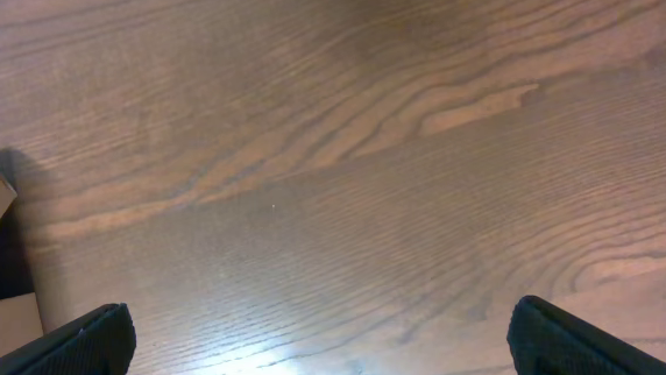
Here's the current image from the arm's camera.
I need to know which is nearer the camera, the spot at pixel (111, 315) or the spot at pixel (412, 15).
The spot at pixel (111, 315).

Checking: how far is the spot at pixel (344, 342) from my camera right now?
34.9 cm.

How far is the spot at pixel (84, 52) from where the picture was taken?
36.7 cm.

